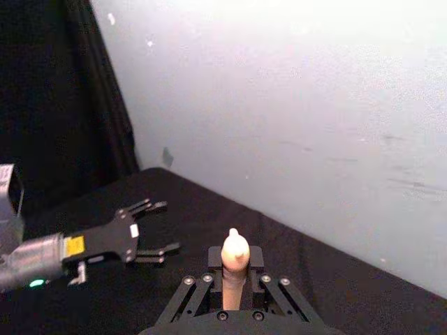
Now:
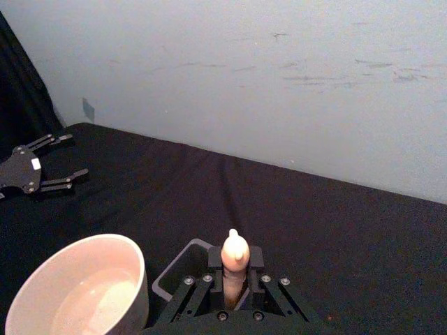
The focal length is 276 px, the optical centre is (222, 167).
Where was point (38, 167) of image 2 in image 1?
[136, 234]
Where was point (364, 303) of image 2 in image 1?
out of view
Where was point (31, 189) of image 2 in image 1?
[129, 258]
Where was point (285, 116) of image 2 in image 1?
[383, 213]
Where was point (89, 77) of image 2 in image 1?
[175, 131]
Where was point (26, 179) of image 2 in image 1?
[125, 245]
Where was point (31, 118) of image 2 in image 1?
[115, 156]
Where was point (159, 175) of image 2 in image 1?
hidden
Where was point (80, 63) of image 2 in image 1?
[171, 118]
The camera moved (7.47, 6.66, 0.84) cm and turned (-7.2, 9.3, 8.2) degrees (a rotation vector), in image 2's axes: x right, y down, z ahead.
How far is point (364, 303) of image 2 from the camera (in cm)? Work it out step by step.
Match in image 1: out of view, so can't triangulate
Depth by eye ~ 27.9 cm
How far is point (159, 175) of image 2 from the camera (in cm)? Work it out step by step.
Match in image 1: hidden, so can't triangulate
Depth by eye ~ 53.0 cm
